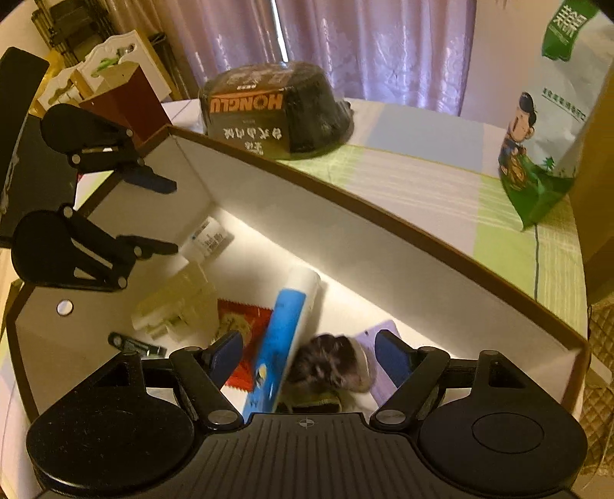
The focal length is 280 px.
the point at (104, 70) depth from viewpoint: 286 mm
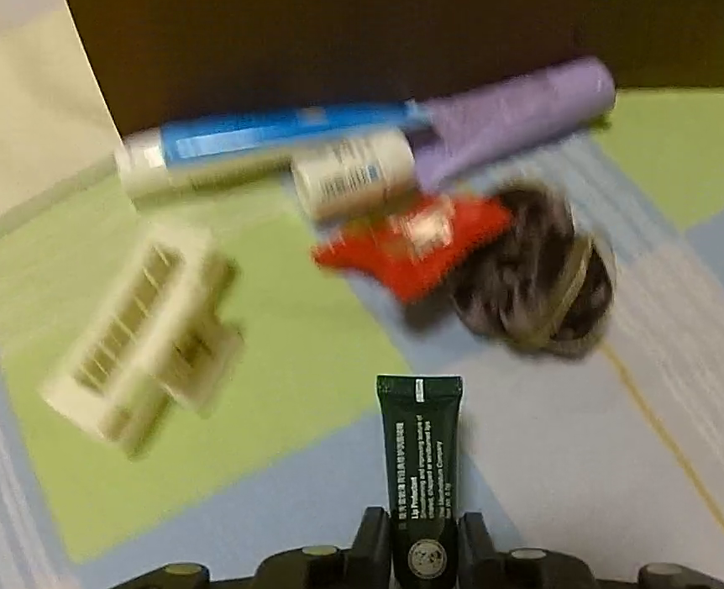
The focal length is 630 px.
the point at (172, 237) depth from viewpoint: 233 mm
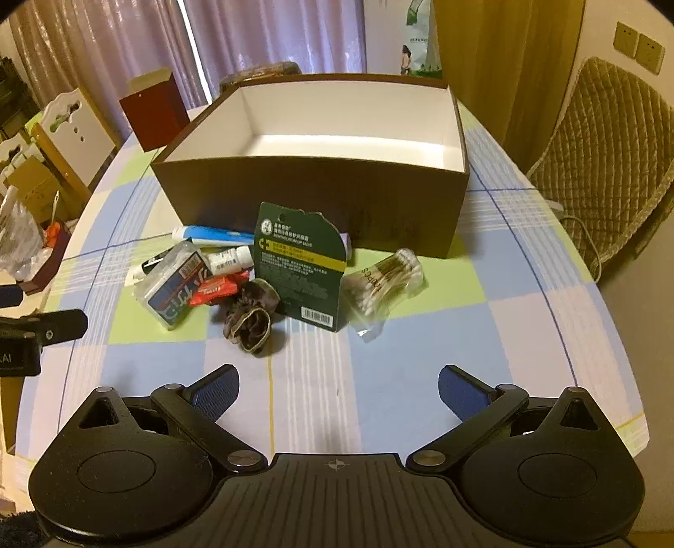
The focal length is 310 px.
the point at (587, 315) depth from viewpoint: 277 mm
